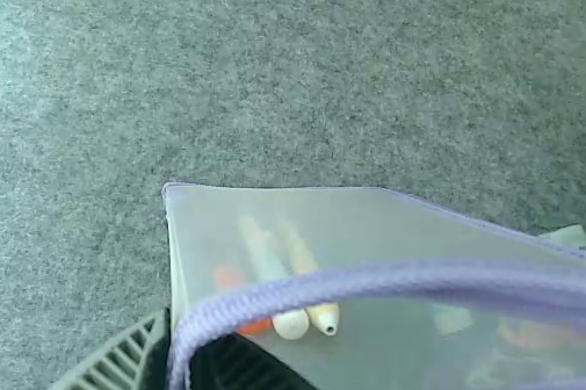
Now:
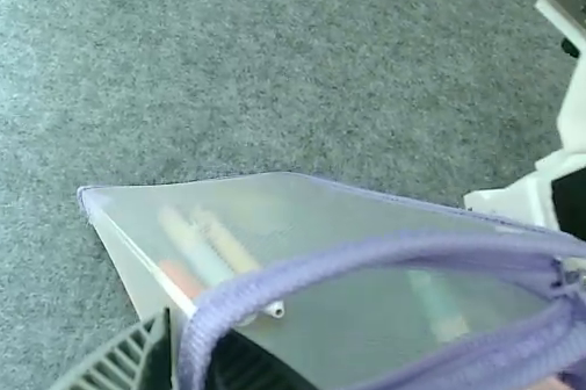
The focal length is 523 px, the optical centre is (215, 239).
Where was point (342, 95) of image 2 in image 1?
[346, 79]
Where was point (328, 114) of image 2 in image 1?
[331, 98]
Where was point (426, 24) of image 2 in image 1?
[432, 3]
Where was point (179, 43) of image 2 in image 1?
[177, 25]
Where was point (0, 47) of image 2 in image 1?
out of view
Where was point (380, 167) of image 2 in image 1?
[383, 154]
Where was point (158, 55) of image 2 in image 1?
[155, 37]
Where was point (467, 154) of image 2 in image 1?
[472, 140]
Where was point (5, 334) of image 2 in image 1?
[2, 328]
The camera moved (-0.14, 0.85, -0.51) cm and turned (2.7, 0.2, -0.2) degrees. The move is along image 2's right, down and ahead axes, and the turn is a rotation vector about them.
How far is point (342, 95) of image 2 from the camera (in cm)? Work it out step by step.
Same point in image 1: (346, 79)
Lens distortion: small
Corrected for the turn = (346, 79) rotated by (-2.7, -0.2, 0.2) degrees = (343, 106)
Parallax in y = 106 − 95 = 11 px
Pixels from centre = 106 − 239 = -133 px
Depth = (focal length × move down − pixels from centre × move ahead) / parallax = (523 × 0.85 − (-133) × (-0.51)) / 11 = (444.55 − 67.83) / 11 = 376.72 / 11 = 34.2 cm
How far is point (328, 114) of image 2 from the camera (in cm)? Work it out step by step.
Same point in image 1: (331, 98)
Lens distortion: small
Corrected for the turn = (331, 98) rotated by (-2.7, -0.2, 0.2) degrees = (328, 125)
Parallax in y = 125 − 114 = 11 px
Pixels from centre = 125 − 239 = -114 px
Depth = (focal length × move down − pixels from centre × move ahead) / parallax = (523 × 0.85 − (-114) × (-0.51)) / 11 = (444.55 − 58.14) / 11 = 386.41 / 11 = 35.1 cm
